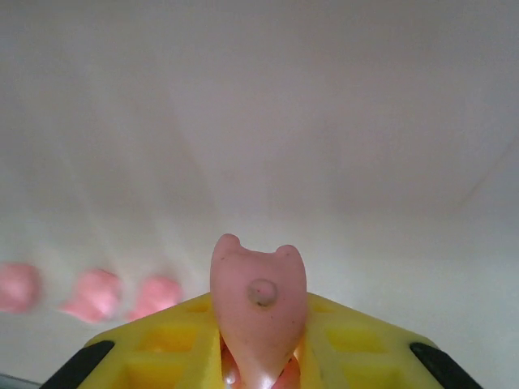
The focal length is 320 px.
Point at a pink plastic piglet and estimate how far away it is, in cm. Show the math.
Pixel: (96, 299)
Opposite edges: (80, 319), (110, 273)
Apparent size = sqrt((110 - 80)^2 + (319 - 273)^2) = 55 px
Actual size ≈ 4.5 cm
Depth = focal length * actual size / apparent size = 320 * 4.5 / 55 = 26.2 cm
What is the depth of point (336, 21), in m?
0.201
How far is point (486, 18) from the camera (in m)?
0.186
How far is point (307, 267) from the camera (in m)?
0.231
